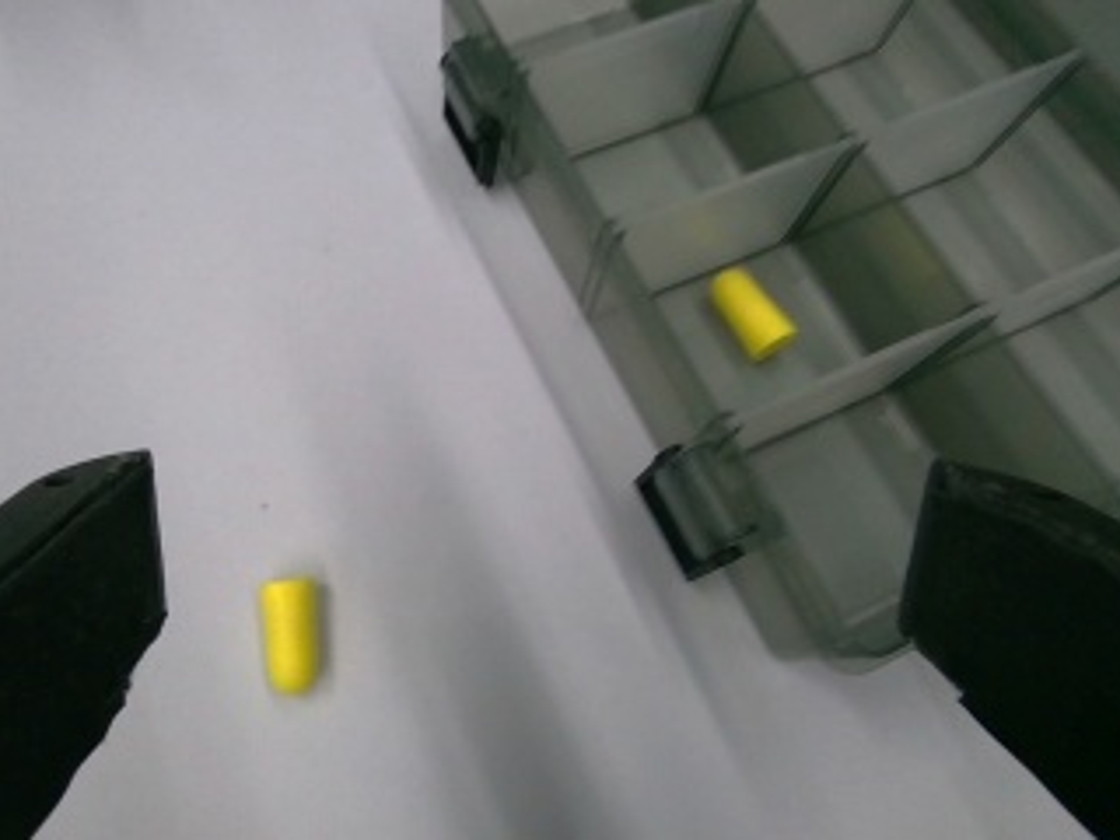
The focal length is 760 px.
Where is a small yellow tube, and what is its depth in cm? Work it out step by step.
Pixel: (761, 323)
Opposite edges: (720, 273), (779, 351)
Size in the image = √((779 − 720)² + (351 − 273)²) = 98 px
Actual size ≈ 2.5 cm
Depth = focal length × actual size ÷ size in the image = 760 × 2.5 ÷ 98 = 19.4 cm
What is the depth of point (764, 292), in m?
0.204
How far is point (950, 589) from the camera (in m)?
0.082
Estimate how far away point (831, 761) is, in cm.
16.7
